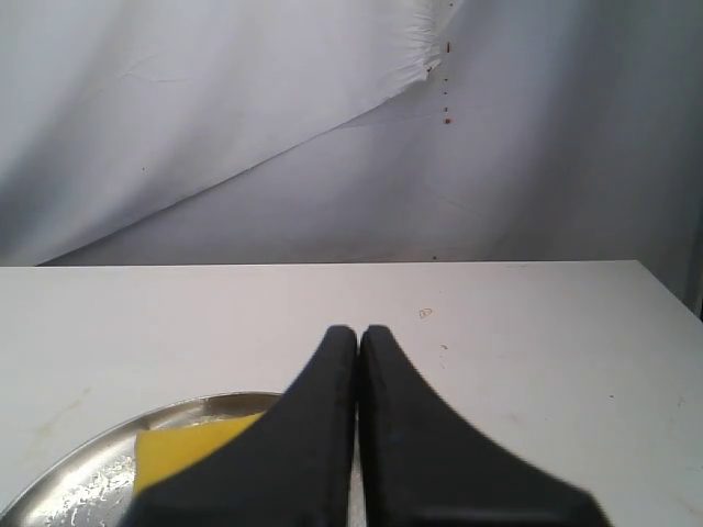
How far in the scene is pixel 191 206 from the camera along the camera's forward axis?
0.893m

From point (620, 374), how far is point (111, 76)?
743mm

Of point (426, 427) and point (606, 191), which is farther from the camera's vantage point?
point (606, 191)

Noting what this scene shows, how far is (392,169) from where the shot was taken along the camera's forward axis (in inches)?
34.68

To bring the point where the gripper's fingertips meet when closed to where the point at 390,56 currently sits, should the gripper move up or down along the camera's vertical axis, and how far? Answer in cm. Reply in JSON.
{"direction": "up", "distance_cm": 30.6}

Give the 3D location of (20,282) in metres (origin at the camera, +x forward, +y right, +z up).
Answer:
(0.703, -0.424, -0.052)

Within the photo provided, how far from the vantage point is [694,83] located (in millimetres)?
813

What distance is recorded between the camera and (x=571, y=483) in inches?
14.76

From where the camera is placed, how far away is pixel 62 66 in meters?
0.767

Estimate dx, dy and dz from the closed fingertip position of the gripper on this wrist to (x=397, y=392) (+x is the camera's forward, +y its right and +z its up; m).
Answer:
(-0.033, 0.006, 0.009)

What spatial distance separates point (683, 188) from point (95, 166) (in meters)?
0.937

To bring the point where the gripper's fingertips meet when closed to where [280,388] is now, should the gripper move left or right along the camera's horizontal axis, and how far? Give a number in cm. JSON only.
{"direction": "left", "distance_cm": 6.3}

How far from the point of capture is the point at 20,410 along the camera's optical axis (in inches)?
18.31

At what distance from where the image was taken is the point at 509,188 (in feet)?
2.952

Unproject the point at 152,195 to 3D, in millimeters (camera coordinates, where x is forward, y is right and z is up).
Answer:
(876, -319, 74)

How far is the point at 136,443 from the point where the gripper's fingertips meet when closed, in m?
0.262

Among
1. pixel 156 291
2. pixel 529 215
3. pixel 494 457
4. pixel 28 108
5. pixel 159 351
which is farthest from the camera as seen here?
pixel 529 215

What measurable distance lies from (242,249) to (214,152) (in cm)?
18.0

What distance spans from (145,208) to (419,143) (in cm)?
45.5

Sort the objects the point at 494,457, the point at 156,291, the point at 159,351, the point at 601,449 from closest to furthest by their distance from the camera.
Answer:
the point at 494,457 < the point at 601,449 < the point at 159,351 < the point at 156,291

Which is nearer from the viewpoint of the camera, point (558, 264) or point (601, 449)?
point (601, 449)

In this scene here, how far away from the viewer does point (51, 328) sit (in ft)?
1.934

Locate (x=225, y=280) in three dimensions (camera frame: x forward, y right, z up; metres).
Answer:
(0.692, -0.159, -0.049)

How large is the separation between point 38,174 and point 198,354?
0.495 m

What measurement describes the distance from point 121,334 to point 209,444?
0.294 metres

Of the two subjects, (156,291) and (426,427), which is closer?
(426,427)

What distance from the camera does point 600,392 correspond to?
1.522 ft
